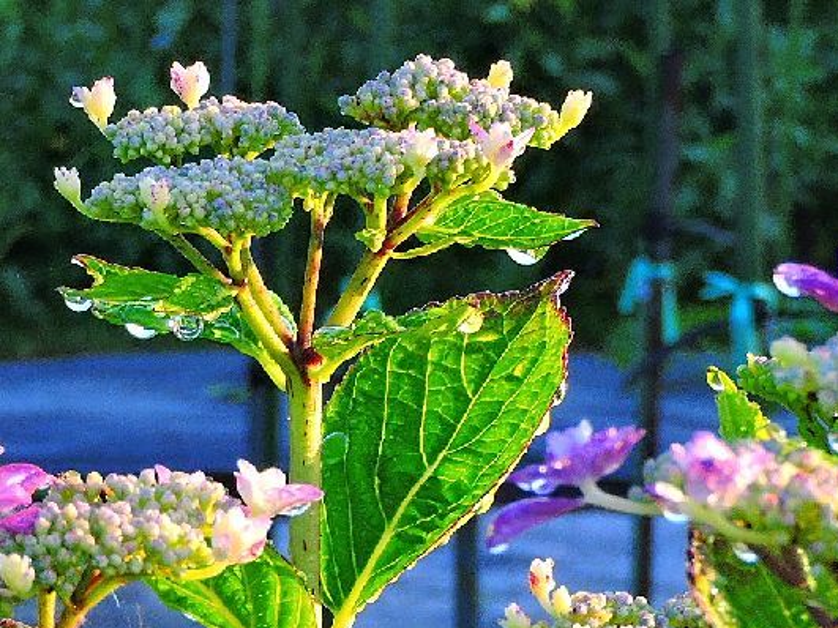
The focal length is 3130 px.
I'm curious how long the green leaf at pixel (433,434) is. [metres]
0.110 m
Can you tell whether the green leaf at pixel (433,434) is broader than 0.04 m? Reply YES or NO.
YES
how long the cluster of flower buds at pixel (460,103) in real life
[metres]
0.067 m
